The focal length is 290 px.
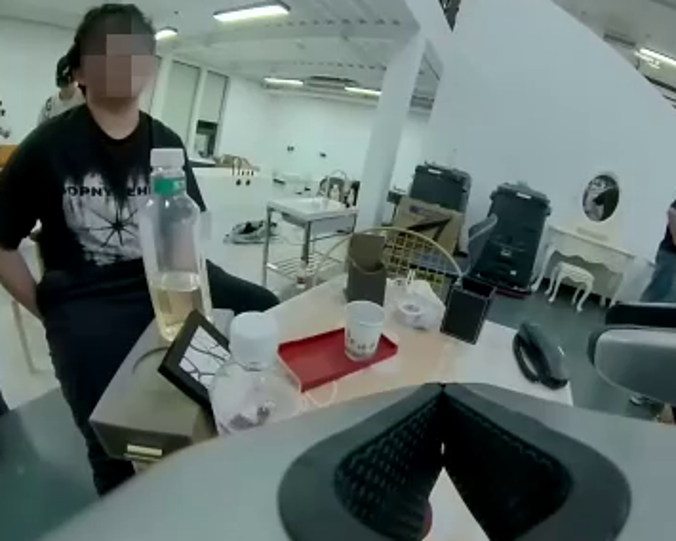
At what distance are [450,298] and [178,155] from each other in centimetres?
52.2

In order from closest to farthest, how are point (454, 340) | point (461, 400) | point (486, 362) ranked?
point (461, 400), point (486, 362), point (454, 340)

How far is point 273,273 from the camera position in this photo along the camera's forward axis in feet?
8.869

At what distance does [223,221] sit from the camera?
157.33 inches

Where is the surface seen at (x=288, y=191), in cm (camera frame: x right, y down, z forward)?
(-94.6, -143.0, 536.6)

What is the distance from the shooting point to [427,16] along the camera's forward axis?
2152 mm

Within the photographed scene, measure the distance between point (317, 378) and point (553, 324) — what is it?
2.350m

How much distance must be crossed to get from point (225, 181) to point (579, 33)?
196.45 inches

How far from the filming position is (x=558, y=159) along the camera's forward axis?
232.2cm

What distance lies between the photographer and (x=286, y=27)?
129.19 inches

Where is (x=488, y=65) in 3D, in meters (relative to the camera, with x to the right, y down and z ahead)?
(1.556, -2.370, 2.476)

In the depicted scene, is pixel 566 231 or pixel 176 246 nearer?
pixel 176 246

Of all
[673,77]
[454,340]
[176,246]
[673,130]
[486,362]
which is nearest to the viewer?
[176,246]

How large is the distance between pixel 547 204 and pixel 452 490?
2638mm

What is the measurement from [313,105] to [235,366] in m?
5.862

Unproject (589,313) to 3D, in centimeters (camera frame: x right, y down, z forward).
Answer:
(246.6, 50.7, 214.8)

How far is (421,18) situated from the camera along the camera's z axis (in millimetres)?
2083

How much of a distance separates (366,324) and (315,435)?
391 mm

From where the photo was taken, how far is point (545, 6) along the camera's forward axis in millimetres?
1939

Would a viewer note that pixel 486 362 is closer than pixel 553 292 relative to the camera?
Yes

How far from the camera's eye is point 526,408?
7.1 centimetres

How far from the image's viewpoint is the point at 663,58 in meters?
1.900
